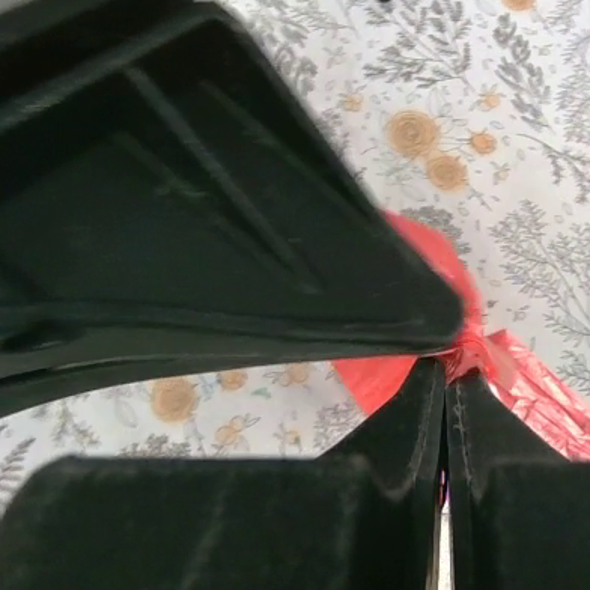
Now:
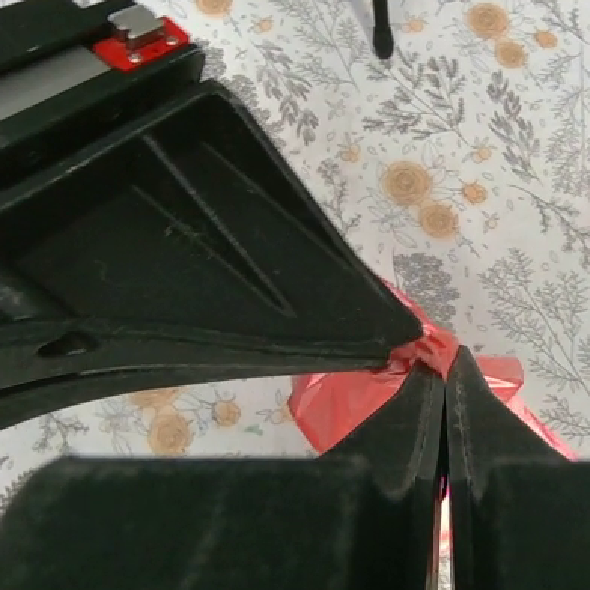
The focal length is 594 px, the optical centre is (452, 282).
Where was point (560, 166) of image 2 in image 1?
[572, 114]
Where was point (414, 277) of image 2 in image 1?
[423, 232]
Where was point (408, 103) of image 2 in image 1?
[411, 48]
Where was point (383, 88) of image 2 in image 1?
[384, 33]
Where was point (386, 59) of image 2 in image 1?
[386, 2]
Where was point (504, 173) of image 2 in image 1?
[514, 122]
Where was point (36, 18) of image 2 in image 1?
moved
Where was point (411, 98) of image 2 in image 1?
[414, 44]
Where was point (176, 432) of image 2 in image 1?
[182, 396]
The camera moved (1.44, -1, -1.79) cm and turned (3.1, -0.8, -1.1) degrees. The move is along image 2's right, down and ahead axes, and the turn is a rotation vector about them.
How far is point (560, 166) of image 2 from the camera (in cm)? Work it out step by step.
In image 1: (572, 114)
Lens distortion: small
With the camera's turn undone = (572, 114) rotated by (-3.1, 0.8, 1.1) degrees = (582, 150)
Parallax in x = 582 − 560 = 22 px
Pixels from centre = 582 − 452 = 130 px
Depth = (focal length × move right − pixels from centre × move ahead) ÷ parallax = (594 × 1.44 − 130 × (-1.79)) ÷ 22 = (855.36 − (-232.7)) ÷ 22 = 1088.06 ÷ 22 = 49.5 cm
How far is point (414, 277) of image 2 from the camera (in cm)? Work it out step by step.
In image 1: (423, 232)
Lens distortion: small
With the camera's turn undone = (423, 232) rotated by (-3.1, 0.8, 1.1) degrees = (432, 264)
Parallax in x = 432 − 414 = 18 px
Pixels from centre = 432 − 452 = -20 px
Depth = (focal length × move right − pixels from centre × move ahead) ÷ parallax = (594 × 1.44 − (-20) × (-1.79)) ÷ 18 = (855.36 − 35.8) ÷ 18 = 819.56 ÷ 18 = 45.5 cm
